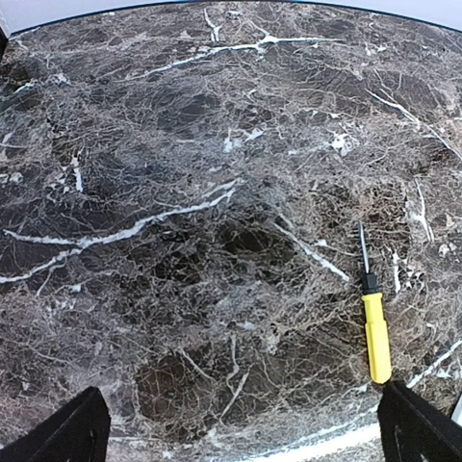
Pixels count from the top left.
Q1. What is the remaining forward travel for the fingers to reach the yellow-handled screwdriver located at (376,332)?
a) 7.6 cm b) 2.2 cm c) 4.1 cm d) 14.1 cm
A1. d)

Q2. need to line the fingers up with the yellow-handled screwdriver located at (376,332), which way, left or right?
a) left b) right
A2. b)

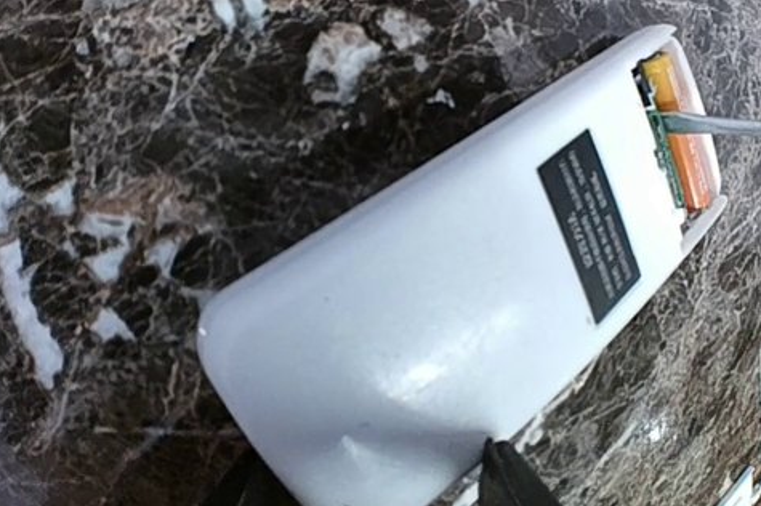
Q3. What is the remaining forward travel for the fingers to reach the black rectangular label located at (574,176)?
a) 8.2 cm b) 4.9 cm c) 1.8 cm d) 2.9 cm
A3. d)

Q4. need to line the fingers up with the black rectangular label located at (574,176), which way, left or right?
a) right b) left
A4. a)

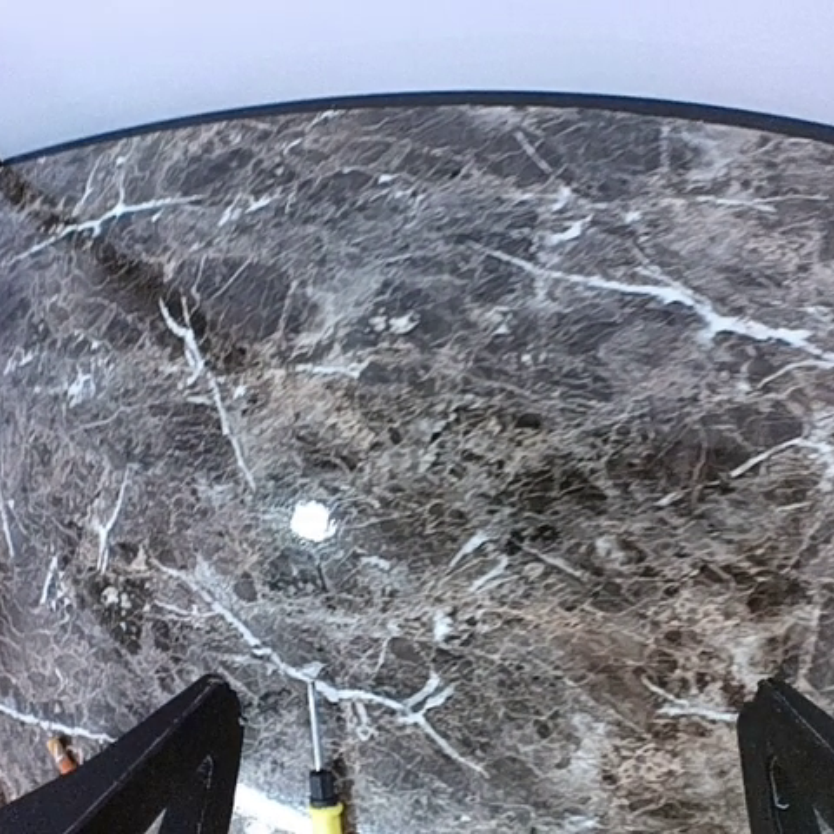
Q5. What is the remaining forward travel for the fingers to reach the screwdriver located at (324,807)?
a) 7.7 cm b) 2.4 cm c) 5.3 cm d) 3.6 cm
A5. a)

Q6. need to line the fingers up with the screwdriver located at (324,807), which way, left or right?
a) right b) left
A6. b)

